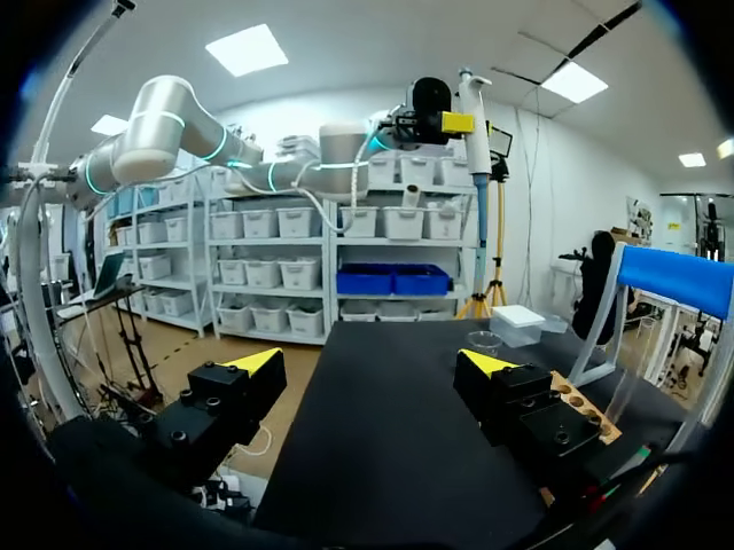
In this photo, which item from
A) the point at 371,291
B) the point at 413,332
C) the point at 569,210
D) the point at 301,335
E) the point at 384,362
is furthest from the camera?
the point at 569,210

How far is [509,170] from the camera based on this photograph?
2153 millimetres

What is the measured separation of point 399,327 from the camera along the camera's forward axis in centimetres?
66.1

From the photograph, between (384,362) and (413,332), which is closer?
(384,362)

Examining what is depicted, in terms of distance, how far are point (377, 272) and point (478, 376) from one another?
204.3 centimetres

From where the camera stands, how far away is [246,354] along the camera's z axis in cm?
176.8

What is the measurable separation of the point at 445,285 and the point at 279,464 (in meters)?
1.718

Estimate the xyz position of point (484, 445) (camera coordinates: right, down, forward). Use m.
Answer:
(0.147, 0.232, 0.228)

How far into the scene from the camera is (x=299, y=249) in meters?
2.298

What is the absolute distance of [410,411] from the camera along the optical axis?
31.6 cm

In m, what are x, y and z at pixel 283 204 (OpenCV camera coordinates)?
(-0.867, -0.625, 2.222)

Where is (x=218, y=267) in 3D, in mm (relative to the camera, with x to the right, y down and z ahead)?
(-1680, -4, 2274)

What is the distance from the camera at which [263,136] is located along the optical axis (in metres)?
2.179

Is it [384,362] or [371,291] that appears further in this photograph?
[371,291]

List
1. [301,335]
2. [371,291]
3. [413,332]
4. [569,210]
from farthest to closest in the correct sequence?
1. [569,210]
2. [301,335]
3. [371,291]
4. [413,332]

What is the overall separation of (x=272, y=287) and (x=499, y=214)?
6.612 feet

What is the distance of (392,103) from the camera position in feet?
6.882

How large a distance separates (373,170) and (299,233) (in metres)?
0.762

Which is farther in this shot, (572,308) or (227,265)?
(572,308)

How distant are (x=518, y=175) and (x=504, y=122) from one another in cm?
65.5

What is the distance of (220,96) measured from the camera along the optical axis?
5.991 ft

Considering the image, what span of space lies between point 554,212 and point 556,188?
308 mm

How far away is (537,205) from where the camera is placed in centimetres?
220.2
